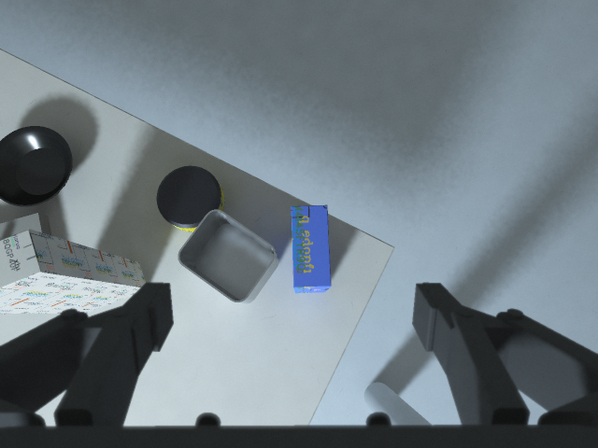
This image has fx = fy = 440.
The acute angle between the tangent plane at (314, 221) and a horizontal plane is 0 deg.
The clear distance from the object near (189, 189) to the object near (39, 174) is 0.12 m.
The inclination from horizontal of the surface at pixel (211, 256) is 0 deg.
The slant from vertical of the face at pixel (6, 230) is 90 deg.
